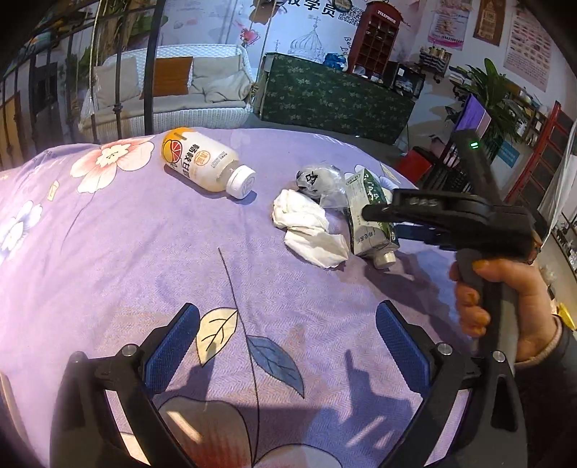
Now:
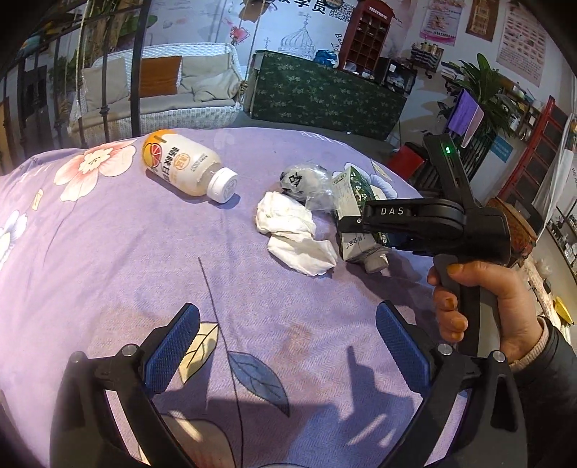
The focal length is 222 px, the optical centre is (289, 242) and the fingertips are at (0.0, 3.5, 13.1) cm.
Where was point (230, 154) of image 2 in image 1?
[246, 153]
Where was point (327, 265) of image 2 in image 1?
[340, 258]
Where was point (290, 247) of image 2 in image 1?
[305, 240]
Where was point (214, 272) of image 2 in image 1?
[233, 262]
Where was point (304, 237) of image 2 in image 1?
[318, 232]
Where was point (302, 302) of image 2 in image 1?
[316, 292]
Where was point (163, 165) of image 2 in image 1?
[183, 161]
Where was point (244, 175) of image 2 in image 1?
[260, 173]
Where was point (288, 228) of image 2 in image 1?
[303, 223]
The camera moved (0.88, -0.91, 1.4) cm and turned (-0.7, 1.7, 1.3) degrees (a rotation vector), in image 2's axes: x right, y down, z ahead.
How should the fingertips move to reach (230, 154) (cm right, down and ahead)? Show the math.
In image 1: (246, 153)
Lens distortion: small
With the camera's turn undone = (246, 153) rotated by (0.7, -1.7, -1.3) degrees = (237, 150)
Parallax in x = 237 − 230 = 7 px, too small to triangulate
Depth by eye ≈ 31.1 cm
Right of the camera ≈ -9.0 cm
Down from the camera ≈ -13.4 cm
Offset = (right, down, depth) − fingertips = (-9.0, -13.4, 31.1) − (0.0, 3.5, 13.1) = (-9.0, -16.9, 18.0) cm
Between the fingers? no
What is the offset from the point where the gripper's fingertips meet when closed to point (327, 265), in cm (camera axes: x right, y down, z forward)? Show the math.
In image 1: (340, 258)
Lens distortion: small
With the camera's turn undone = (340, 258) rotated by (0.7, -1.7, -1.3) degrees = (333, 254)
Parallax in y = 254 − 265 = -11 px
Pixels from centre = 254 − 242 = 12 px
Depth = (focal length × move down − pixels from centre × move ahead) / parallax = (222 × (-0.91) − 12 × 1.4) / (-11) = (-202.02 − 16.8) / (-11) = -218.82 / (-11) = 19.9 cm
Right of the camera ≈ 3.5 cm
Down from the camera ≈ 2.2 cm
Offset = (right, down, depth) − fingertips = (3.5, 2.2, 19.9) − (0.0, 3.5, 13.1) = (3.5, -1.3, 6.8) cm
Between the fingers? no
